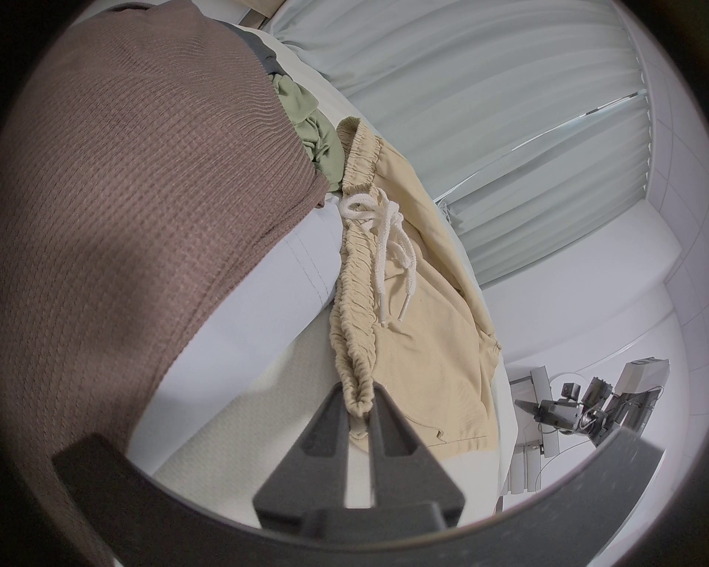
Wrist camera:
What's the distance to pixel (522, 225) from the camera position in centimetres?
=> 127.8
What's the distance to pixel (400, 226) from the camera position in centimetres?
=> 16.1
What's the camera depth reading for pixel (264, 260) in centimetres?
=> 6.9
How far back from the lens is pixel (288, 274) in centimetres?
=> 7.8
Distance from camera to pixel (290, 183): does it exceed 3 cm? Write 1 for yes and 0 for no.
=> 1
For this image, determine the depth of pixel (465, 212). Give it in centimetres.
=> 124.6
